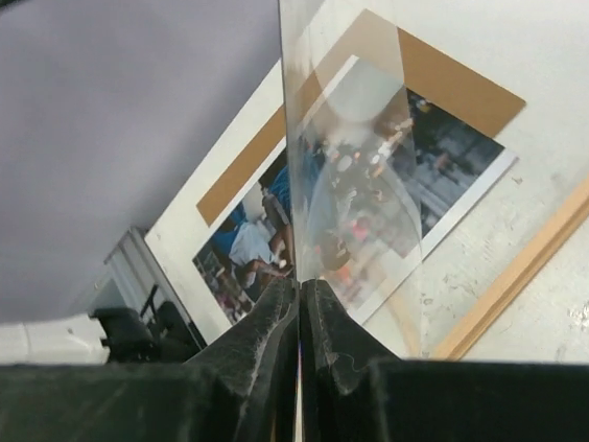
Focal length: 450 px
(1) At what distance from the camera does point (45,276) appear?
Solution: Close to 0.798 m.
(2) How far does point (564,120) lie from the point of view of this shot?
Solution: It's 0.466 m away.
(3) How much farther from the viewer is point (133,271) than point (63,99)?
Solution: It's 0.148 m deeper.
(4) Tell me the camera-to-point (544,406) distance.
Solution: 0.031 m or so.
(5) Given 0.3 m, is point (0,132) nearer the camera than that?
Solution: Nope.
